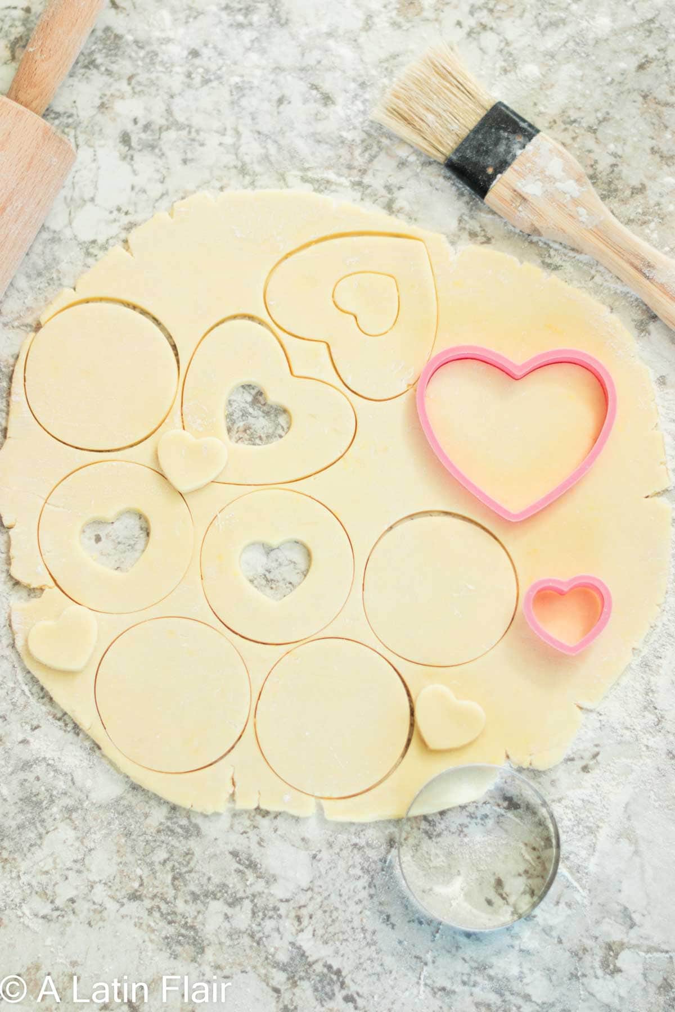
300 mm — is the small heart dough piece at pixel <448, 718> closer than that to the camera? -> No
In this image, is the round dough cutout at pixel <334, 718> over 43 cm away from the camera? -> Yes
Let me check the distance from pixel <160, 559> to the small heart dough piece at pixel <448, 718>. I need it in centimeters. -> 15.4 cm
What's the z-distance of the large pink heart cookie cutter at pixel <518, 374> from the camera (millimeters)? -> 631 mm
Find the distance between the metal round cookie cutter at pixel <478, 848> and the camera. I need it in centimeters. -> 62.9 cm
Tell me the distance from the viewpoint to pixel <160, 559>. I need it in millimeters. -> 641 mm
